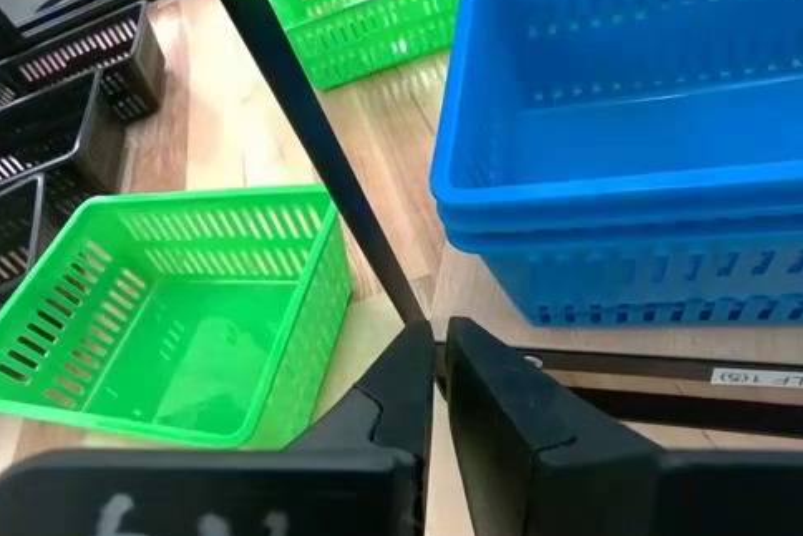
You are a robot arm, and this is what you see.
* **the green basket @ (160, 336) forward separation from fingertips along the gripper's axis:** 6.4in
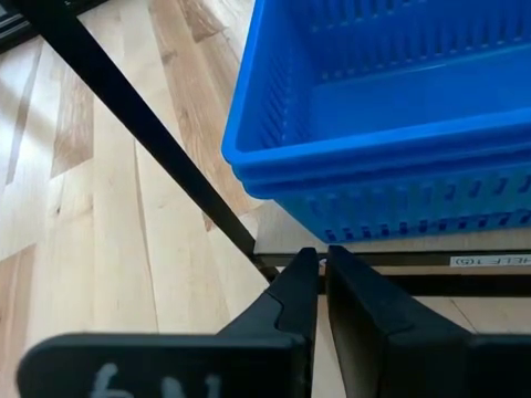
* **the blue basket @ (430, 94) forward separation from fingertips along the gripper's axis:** 4.2in
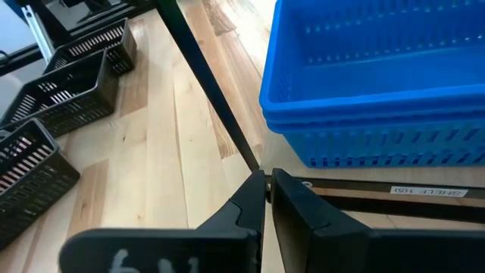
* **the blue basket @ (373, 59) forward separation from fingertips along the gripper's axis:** 5.0in
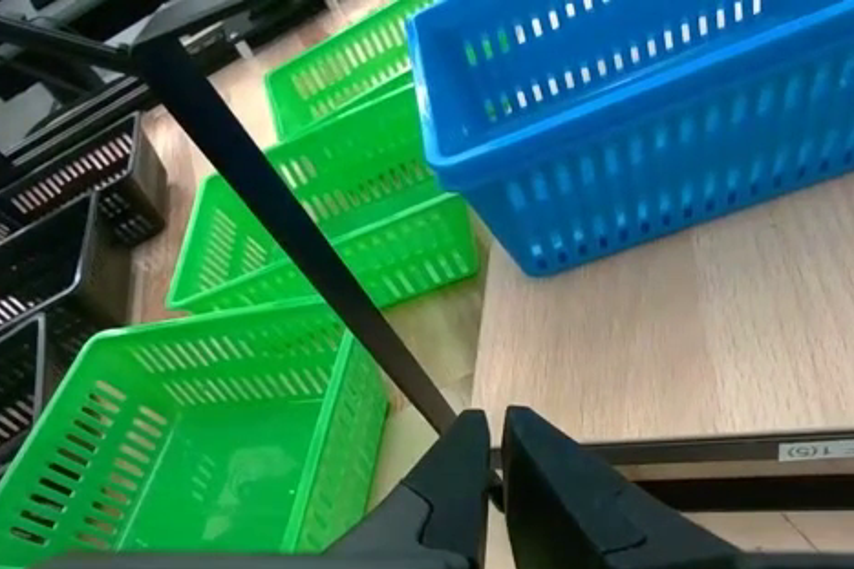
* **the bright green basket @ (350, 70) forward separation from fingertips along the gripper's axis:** 14.7in
